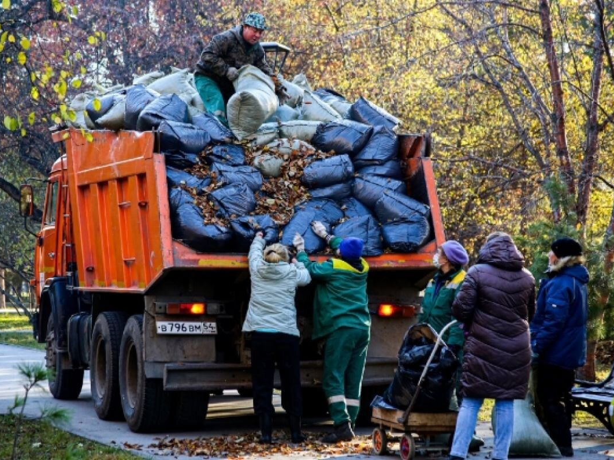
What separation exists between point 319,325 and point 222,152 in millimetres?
1834

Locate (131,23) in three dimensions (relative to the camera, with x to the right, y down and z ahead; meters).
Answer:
(-3.95, -4.65, 40.25)

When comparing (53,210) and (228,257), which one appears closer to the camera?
(228,257)

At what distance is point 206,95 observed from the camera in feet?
56.1

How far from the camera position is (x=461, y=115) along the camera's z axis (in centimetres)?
3234

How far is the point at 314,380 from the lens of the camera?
15255 millimetres

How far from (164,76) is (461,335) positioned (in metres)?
6.51

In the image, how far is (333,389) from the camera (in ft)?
47.9

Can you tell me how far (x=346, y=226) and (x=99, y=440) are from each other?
272cm

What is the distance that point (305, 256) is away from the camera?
14653mm

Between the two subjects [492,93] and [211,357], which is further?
[492,93]

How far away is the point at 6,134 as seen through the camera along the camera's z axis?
38473 mm

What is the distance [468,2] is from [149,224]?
8.53 meters

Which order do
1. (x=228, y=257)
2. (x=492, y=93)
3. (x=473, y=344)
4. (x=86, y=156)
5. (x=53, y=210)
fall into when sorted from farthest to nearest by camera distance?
1. (x=492, y=93)
2. (x=53, y=210)
3. (x=86, y=156)
4. (x=228, y=257)
5. (x=473, y=344)

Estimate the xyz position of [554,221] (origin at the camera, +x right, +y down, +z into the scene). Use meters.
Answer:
(2.77, -0.10, 20.03)

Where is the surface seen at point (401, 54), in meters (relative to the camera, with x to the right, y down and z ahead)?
(1.77, -3.28, 33.48)

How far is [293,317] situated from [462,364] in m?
2.69

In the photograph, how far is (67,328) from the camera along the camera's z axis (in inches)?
769

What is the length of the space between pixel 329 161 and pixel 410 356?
307 centimetres

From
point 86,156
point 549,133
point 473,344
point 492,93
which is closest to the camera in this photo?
point 473,344

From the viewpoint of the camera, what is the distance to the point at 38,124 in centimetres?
3791

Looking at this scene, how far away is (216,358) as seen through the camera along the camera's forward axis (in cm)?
1543

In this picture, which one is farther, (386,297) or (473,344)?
(386,297)
